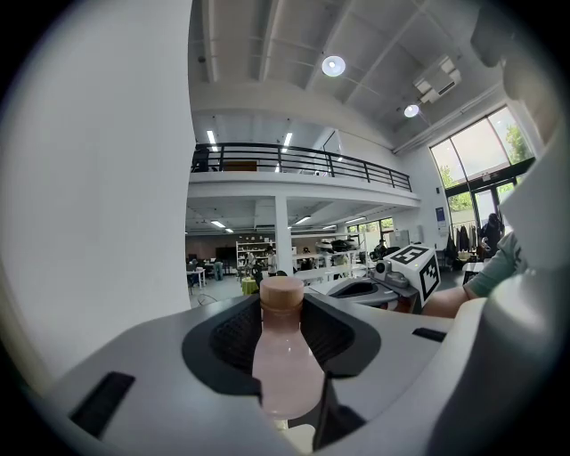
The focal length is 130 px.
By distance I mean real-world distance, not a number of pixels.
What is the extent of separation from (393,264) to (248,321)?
23.2 cm

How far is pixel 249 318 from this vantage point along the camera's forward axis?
83 millimetres

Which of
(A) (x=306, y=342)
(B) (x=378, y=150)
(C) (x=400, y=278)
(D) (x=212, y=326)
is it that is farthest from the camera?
(B) (x=378, y=150)

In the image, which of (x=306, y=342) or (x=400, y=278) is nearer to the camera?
(x=306, y=342)

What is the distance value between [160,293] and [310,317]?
586mm

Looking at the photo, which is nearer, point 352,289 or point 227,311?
point 227,311

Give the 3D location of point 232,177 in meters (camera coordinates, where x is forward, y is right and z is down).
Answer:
(1.880, -0.723, -0.770)

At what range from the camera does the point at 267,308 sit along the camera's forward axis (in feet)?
0.30

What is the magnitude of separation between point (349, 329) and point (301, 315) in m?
0.05

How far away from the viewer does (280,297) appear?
0.287 feet

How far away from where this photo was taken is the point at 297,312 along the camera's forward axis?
0.09 metres

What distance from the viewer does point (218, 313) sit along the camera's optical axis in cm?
6.6

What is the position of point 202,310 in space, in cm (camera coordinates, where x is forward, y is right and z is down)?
(6.7, -4.6, 4.9)

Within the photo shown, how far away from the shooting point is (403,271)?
16.1cm

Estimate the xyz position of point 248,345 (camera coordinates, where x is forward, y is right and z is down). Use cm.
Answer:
(7.5, -2.2, 8.1)

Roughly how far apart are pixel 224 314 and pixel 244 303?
1.9 cm

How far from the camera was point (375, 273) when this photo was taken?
199 millimetres

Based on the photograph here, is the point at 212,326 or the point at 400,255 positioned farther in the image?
the point at 400,255

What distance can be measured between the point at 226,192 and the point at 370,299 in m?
2.09

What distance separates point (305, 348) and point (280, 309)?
52mm

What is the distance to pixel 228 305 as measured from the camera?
77mm

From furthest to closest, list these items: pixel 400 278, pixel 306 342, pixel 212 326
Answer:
pixel 400 278 > pixel 306 342 > pixel 212 326

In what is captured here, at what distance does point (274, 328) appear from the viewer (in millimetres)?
90
